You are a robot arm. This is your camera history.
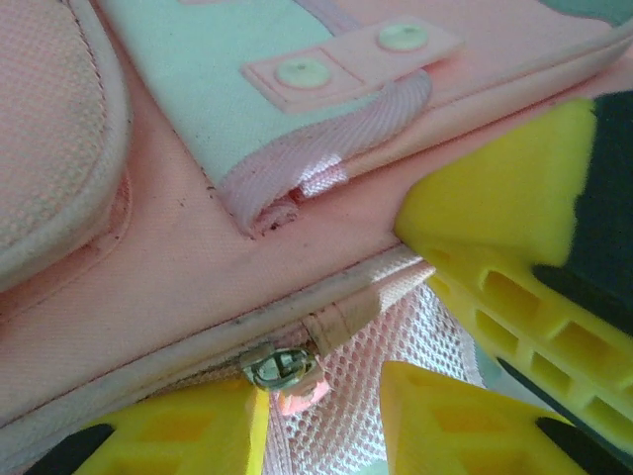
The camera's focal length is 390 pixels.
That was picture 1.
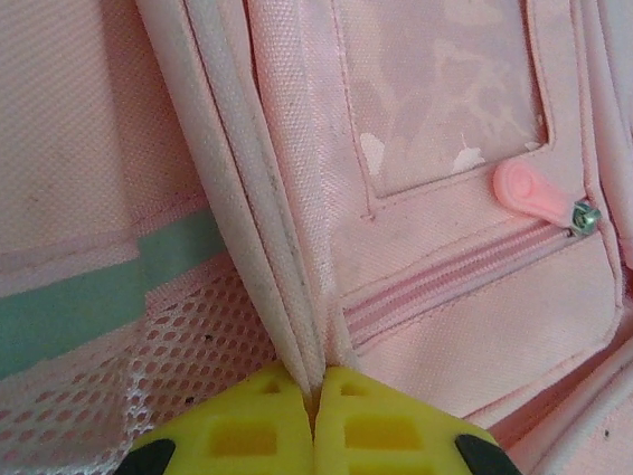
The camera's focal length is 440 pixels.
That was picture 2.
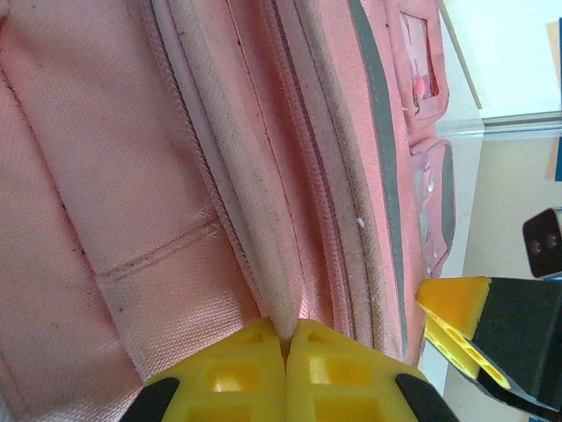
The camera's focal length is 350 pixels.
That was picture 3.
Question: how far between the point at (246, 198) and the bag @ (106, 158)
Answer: 3 centimetres

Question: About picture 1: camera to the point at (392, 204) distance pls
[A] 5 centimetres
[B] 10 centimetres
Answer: B

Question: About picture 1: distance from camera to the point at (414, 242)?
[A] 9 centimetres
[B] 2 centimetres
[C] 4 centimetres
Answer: A

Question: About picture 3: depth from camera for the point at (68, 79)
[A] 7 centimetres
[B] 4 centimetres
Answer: A

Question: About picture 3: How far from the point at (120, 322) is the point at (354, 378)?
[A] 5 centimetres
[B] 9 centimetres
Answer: A

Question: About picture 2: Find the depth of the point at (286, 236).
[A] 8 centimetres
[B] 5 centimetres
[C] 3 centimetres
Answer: A

